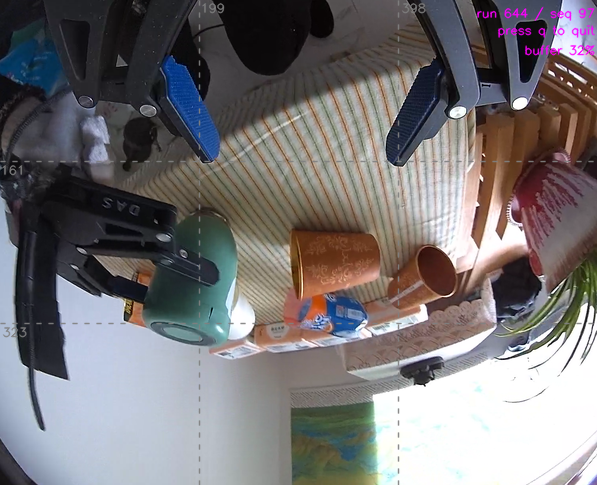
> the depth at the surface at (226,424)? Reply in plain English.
I'd say 1083 mm.
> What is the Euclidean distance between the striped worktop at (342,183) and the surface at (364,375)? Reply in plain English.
I'd say 1256 mm.
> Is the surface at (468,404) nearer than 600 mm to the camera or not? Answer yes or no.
No
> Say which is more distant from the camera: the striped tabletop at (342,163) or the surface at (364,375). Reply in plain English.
The surface at (364,375) is deeper.
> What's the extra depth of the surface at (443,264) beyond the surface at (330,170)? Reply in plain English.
About 89 mm.
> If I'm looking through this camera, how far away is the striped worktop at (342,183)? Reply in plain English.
Close to 218 mm.
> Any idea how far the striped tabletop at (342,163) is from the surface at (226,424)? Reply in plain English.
Just about 1506 mm.
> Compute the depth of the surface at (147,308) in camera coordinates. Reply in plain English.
Approximately 159 mm.
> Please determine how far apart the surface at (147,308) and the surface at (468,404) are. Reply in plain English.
That's roughly 1843 mm.
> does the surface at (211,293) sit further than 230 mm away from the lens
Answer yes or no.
No
